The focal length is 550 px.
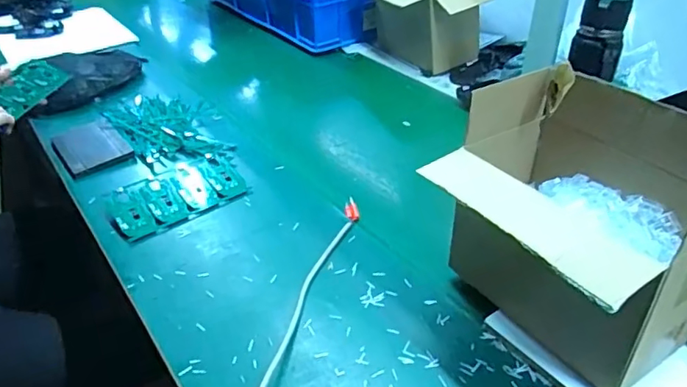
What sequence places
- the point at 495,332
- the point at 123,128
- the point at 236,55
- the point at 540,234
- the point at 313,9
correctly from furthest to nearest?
the point at 236,55
the point at 313,9
the point at 123,128
the point at 495,332
the point at 540,234

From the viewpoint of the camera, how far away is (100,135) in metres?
0.943

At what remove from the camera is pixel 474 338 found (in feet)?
1.904

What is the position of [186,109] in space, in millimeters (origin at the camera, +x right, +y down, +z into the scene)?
(-297, -159, 1033)

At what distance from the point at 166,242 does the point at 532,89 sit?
49.6 cm

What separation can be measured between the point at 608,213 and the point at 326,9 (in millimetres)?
856

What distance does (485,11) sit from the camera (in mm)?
1171

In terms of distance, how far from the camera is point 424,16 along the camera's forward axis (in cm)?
106.9

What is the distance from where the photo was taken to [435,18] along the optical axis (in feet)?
3.492

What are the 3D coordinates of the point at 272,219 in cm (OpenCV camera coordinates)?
(-9.9, 3.6, 75.7)

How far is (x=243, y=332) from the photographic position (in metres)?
0.601

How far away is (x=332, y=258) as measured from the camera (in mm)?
689

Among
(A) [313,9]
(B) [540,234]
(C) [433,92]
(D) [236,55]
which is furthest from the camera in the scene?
(D) [236,55]

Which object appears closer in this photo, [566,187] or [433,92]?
[566,187]

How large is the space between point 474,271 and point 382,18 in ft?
2.306

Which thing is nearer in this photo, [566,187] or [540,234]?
[540,234]

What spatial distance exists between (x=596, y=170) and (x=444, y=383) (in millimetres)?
276

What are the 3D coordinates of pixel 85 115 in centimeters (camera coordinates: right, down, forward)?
(-47.9, -14.5, 101.2)

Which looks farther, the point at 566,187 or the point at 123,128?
the point at 123,128

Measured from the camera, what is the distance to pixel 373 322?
60.5 cm

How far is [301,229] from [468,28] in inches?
23.38

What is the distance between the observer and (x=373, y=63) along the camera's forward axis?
123.1 cm

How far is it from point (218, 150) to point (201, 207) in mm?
150
